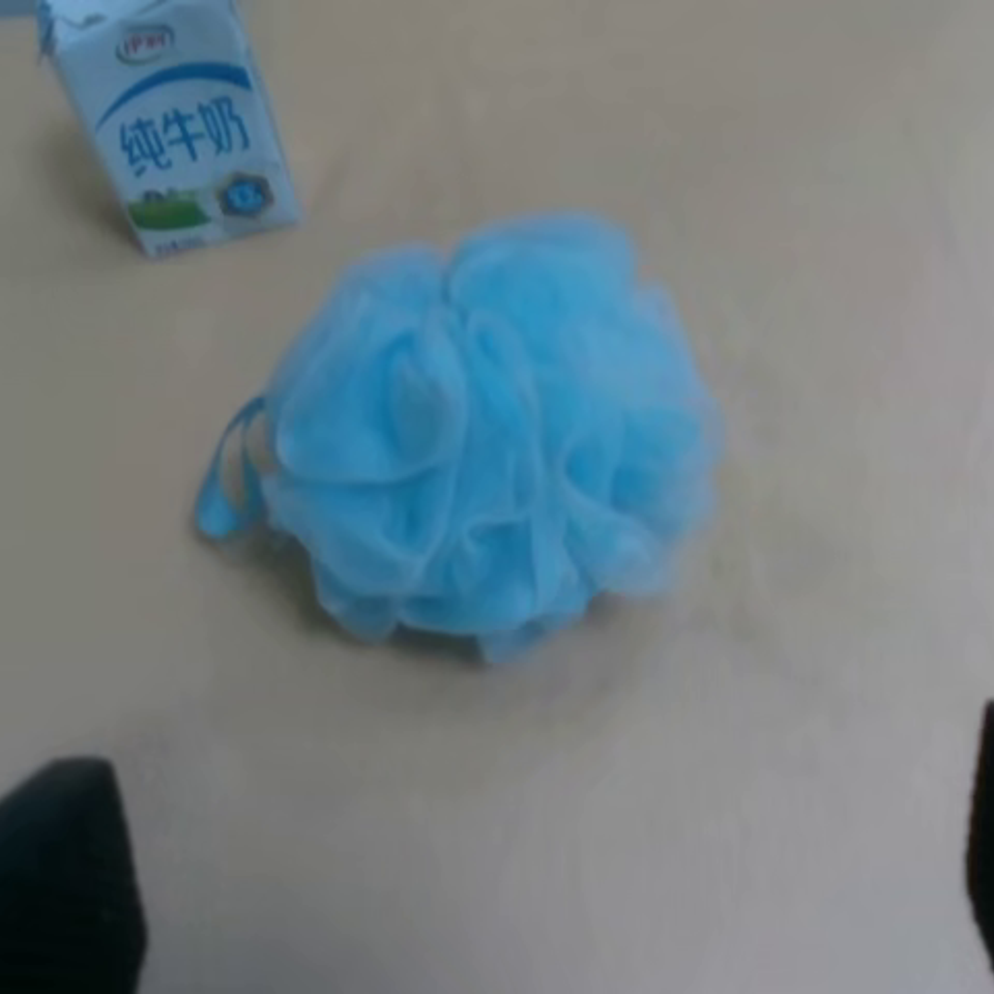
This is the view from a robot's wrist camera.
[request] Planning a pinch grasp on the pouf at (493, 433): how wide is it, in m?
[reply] 0.124
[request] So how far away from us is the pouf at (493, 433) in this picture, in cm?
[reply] 34.1
